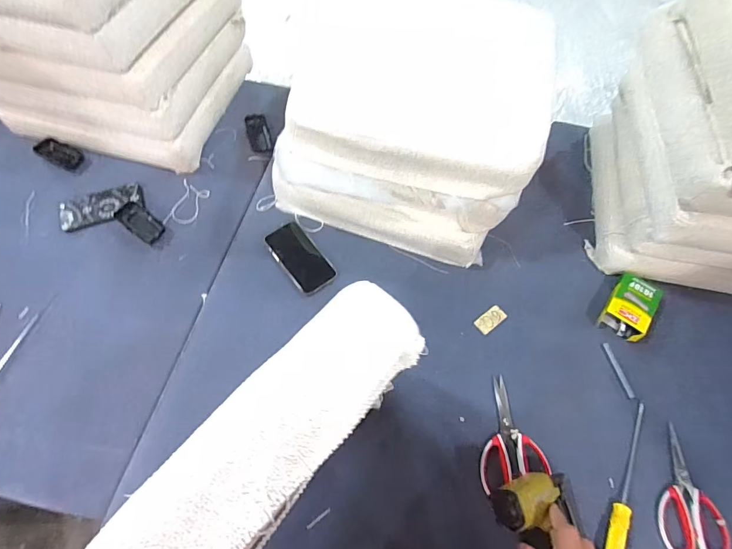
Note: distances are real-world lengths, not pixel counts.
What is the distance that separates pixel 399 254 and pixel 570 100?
3.019 ft

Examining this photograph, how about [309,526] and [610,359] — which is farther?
[610,359]

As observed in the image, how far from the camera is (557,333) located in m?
0.762

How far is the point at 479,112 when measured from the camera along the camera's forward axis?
2.254ft

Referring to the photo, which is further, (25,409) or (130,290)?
(130,290)

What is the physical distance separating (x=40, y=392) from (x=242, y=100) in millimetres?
768

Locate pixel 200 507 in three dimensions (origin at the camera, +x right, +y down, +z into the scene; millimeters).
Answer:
(-104, 146, 255)

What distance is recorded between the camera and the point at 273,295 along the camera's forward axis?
78.6cm

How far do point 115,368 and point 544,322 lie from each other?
79.2cm

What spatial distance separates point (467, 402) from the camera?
2.316ft

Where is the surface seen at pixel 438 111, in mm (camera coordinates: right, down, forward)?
(126, -281, 694)

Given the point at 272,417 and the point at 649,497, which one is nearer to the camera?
the point at 272,417

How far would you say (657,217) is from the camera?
681 millimetres

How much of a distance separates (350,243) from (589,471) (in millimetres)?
585

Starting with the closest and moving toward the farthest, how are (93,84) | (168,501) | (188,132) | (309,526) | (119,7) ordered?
(168,501) < (309,526) < (119,7) < (93,84) < (188,132)

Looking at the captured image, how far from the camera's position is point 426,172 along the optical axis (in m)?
0.697

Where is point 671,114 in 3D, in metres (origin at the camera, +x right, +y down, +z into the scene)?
(0.517, -0.271, 0.676)

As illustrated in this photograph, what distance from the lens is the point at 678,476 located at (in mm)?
649

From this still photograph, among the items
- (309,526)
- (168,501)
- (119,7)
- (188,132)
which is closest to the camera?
(168,501)

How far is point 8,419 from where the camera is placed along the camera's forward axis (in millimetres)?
669

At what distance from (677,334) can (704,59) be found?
1.565 feet

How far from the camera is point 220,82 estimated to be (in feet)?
3.237

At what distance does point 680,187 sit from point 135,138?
102.7cm
